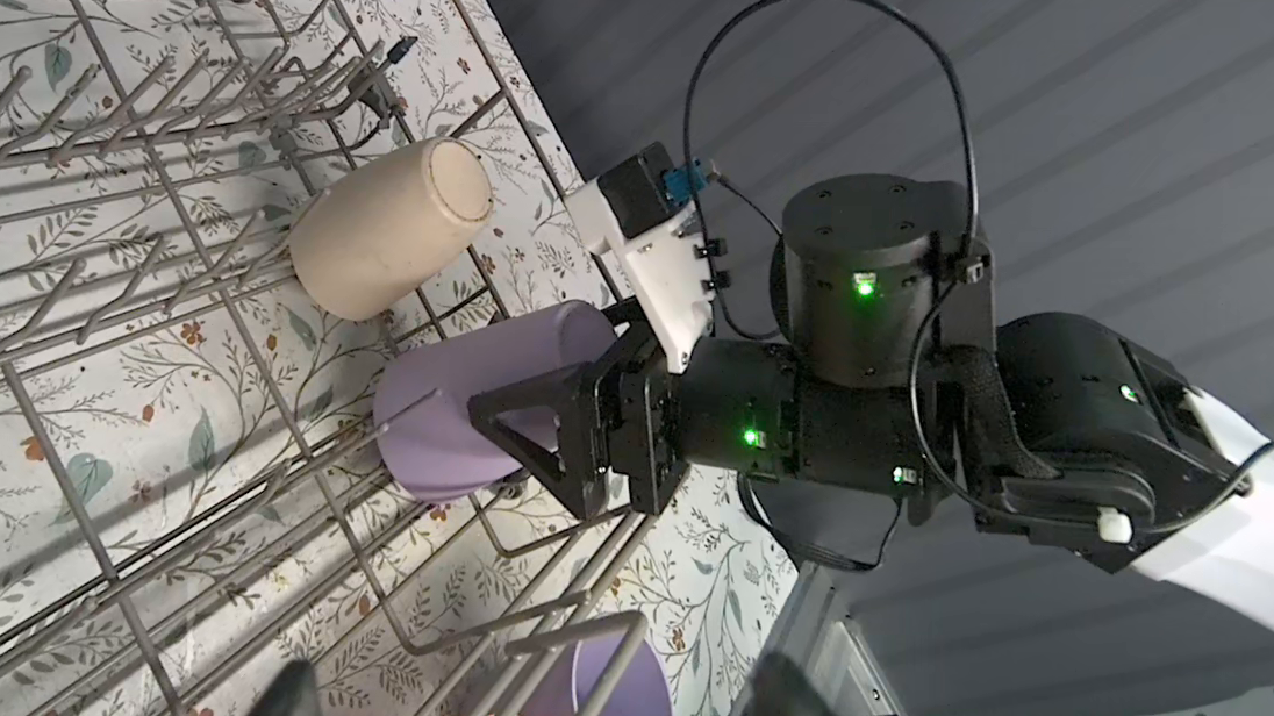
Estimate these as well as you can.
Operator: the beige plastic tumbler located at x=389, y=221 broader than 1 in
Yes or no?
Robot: Yes.
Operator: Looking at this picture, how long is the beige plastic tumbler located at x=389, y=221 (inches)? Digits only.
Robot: 4.7
